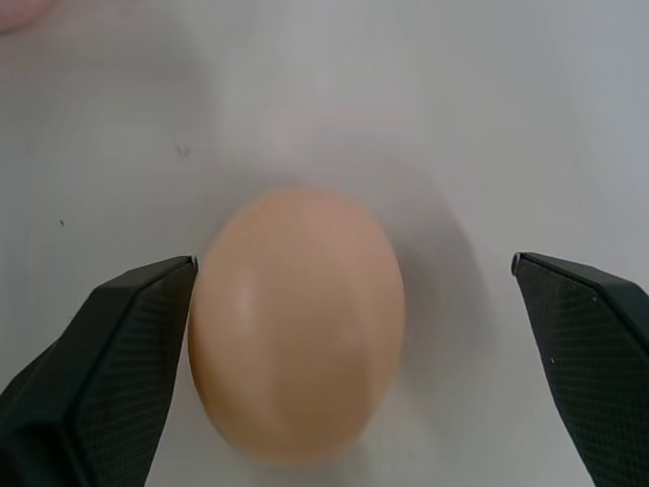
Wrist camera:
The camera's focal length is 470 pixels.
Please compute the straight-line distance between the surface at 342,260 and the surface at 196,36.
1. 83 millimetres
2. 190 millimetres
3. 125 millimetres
1
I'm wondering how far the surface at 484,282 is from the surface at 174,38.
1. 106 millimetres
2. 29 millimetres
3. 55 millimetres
1
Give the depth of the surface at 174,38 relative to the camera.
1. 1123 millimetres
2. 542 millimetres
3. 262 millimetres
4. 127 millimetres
4
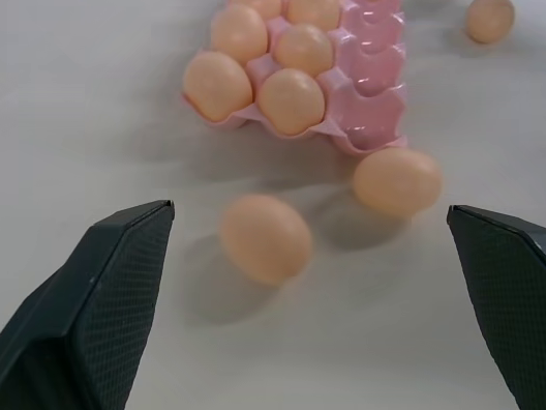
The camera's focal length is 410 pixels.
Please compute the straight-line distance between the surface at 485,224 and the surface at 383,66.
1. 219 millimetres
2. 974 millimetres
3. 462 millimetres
1
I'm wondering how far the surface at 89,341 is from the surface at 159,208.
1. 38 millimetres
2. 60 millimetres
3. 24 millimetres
1
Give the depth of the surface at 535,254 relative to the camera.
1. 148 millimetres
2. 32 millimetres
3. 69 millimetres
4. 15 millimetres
3
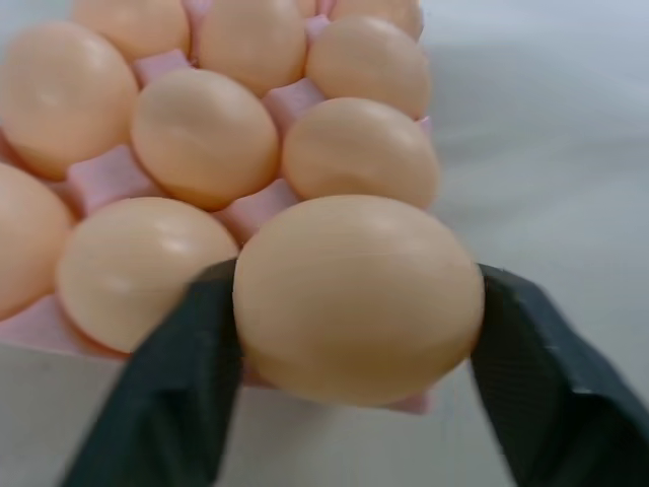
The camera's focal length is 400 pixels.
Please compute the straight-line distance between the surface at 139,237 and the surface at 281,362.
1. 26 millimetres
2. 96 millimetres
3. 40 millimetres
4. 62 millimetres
3
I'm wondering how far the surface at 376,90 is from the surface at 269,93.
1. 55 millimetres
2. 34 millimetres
2
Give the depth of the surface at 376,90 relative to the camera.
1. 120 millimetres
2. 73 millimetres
1
